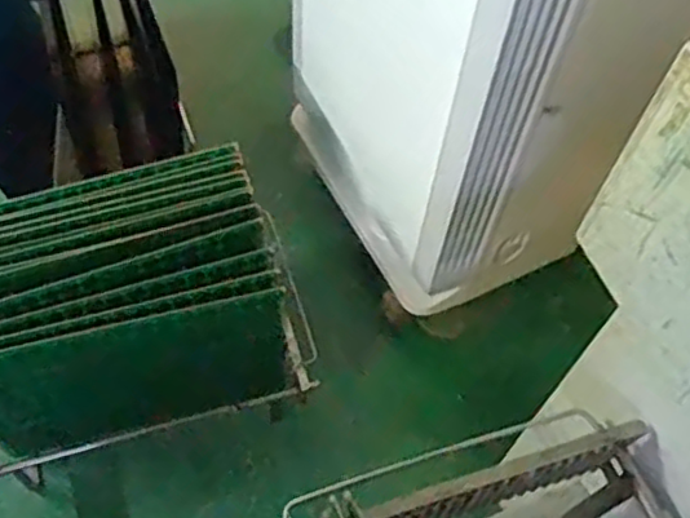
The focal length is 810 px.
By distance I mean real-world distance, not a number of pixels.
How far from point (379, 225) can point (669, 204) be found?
1021 mm

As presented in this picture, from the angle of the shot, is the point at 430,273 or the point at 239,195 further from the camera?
the point at 430,273

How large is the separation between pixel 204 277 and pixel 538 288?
774 mm

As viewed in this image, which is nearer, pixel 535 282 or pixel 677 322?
pixel 677 322

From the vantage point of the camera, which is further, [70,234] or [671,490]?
[70,234]

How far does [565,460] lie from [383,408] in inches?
38.22

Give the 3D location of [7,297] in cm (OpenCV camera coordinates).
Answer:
(-54.6, 6.2, 126.5)

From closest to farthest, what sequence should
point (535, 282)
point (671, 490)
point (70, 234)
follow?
point (671, 490) < point (70, 234) < point (535, 282)

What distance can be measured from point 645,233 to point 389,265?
38.46 inches

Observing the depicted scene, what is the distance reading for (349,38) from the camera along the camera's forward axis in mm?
1596

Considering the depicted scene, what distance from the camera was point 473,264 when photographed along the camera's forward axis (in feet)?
5.172

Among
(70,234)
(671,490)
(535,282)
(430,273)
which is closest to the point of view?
(671,490)

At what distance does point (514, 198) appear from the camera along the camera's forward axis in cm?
148.2

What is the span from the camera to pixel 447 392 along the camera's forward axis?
1.798 m

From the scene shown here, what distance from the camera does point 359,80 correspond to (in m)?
1.644

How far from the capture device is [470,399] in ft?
5.903

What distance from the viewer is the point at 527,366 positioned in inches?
70.49

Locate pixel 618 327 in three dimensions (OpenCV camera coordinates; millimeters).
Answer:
(275, 72, 864)

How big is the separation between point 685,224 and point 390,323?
43.15 inches

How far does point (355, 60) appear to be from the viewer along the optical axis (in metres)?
1.622

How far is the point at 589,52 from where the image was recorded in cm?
121.6

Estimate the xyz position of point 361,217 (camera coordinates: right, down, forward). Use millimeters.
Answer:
(30, -84, 1738)

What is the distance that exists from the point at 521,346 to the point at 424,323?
21.0cm
